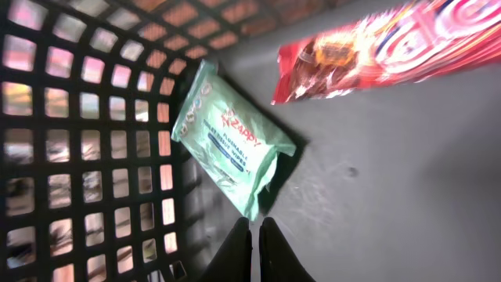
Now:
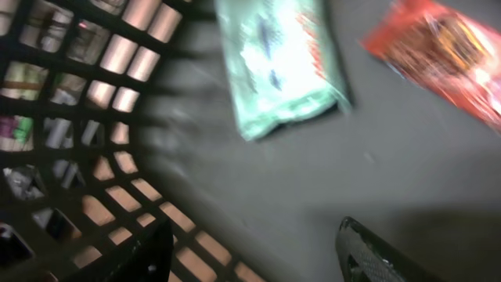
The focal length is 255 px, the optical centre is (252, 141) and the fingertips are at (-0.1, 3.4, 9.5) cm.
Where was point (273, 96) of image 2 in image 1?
[246, 178]
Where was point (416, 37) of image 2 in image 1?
[302, 70]
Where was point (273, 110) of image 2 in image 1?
[253, 187]
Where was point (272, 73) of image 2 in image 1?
[236, 164]
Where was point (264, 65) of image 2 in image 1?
[228, 162]
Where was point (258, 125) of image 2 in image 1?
[254, 205]
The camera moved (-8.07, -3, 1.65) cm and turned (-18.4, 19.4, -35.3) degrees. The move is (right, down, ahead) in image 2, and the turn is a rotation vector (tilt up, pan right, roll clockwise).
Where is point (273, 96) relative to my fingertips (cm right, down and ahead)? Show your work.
Same point in image 1: (246, 178)
Lens distortion: small
Corrected for the turn = (246, 178) rotated by (18.4, -19.4, 35.3) degrees = (163, 60)
Disparity in x = 163 − 273 = -110 px
Pixels from centre = 163 − 252 = -89 px
Depth = (focal length × move right − pixels from centre × move ahead) ÷ disparity = (255 × (-8.07) − (-89) × 1.65) ÷ (-110) = (-2057.85 − (-146.85)) ÷ (-110) = -1911 ÷ (-110) = 17.4 cm
Right of the camera = (x − centre x) × depth ÷ focal length = (273 − 252) × 17.4 ÷ 255 = 1.4 cm
Down from the camera = (y − centre y) × depth ÷ focal length = (96 − 141) × 17.4 ÷ 255 = -3.1 cm
Offset = (right, down, depth) − fingertips = (1.4, -3.1, 17.4) − (-0.1, 3.4, 9.5) = (1.5, -6.5, 7.9) cm
If I closed now, would that point be between the fingertips? no
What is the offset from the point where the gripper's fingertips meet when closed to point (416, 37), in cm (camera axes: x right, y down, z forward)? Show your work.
Same point in image 1: (302, 70)
Lens distortion: small
Corrected for the turn = (302, 70) rotated by (18.4, -19.4, 35.3) degrees = (282, 1)
Disparity in x = 282 − 416 = -134 px
Pixels from centre = 282 − 252 = 30 px
Depth = (focal length × move right − pixels from centre × move ahead) ÷ disparity = (255 × (-8.07) − 30 × 1.65) ÷ (-134) = (-2057.85 − 49.5) ÷ (-134) = -2107.35 ÷ (-134) = 15.7 cm
Right of the camera = (x − centre x) × depth ÷ focal length = (416 − 252) × 15.7 ÷ 255 = 10.1 cm
Down from the camera = (y − centre y) × depth ÷ focal length = (37 − 141) × 15.7 ÷ 255 = -6.4 cm
Offset = (right, down, depth) − fingertips = (10.1, -6.4, 15.7) − (-0.1, 3.4, 9.5) = (10.2, -9.8, 6.2) cm
If I closed now, would that point be between the fingertips? no
